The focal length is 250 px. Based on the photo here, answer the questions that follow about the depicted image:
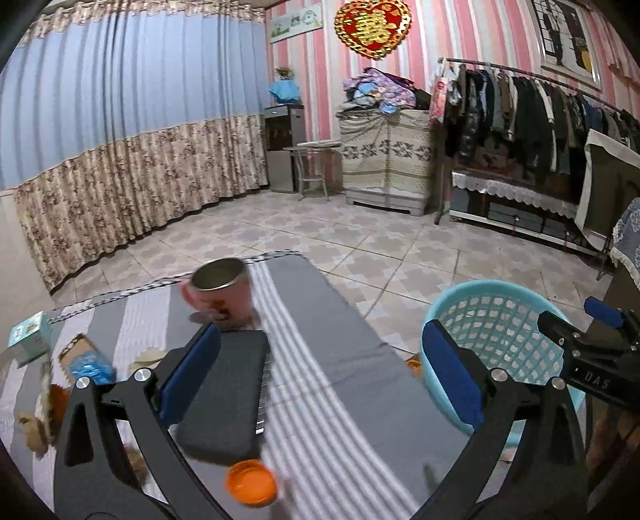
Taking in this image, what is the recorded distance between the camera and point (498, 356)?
12.47 inches

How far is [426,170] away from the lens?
172.7 cm

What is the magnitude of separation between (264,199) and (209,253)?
1.207 metres

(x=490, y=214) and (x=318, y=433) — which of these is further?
(x=490, y=214)

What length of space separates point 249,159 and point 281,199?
690mm

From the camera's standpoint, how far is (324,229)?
176.7 cm

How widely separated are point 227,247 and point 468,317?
1.557 meters

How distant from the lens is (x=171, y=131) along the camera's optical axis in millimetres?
1833

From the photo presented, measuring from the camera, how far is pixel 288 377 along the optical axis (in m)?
0.226

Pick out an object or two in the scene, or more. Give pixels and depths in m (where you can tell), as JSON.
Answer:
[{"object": "pink cup", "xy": [219, 292], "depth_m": 0.256}, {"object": "striped table", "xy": [320, 384], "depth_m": 0.218}, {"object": "orange cap", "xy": [251, 489]}]

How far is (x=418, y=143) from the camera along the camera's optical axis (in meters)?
1.635

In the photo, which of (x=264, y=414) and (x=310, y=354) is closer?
(x=264, y=414)

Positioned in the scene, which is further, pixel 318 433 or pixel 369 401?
pixel 369 401

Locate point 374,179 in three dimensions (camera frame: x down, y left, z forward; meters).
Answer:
(-0.627, -0.449, 1.951)

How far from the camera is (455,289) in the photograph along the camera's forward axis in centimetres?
29.5

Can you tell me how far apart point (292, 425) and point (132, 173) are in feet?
7.746

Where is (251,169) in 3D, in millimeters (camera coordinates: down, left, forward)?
(-999, 814, 2714)

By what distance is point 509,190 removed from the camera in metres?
1.418
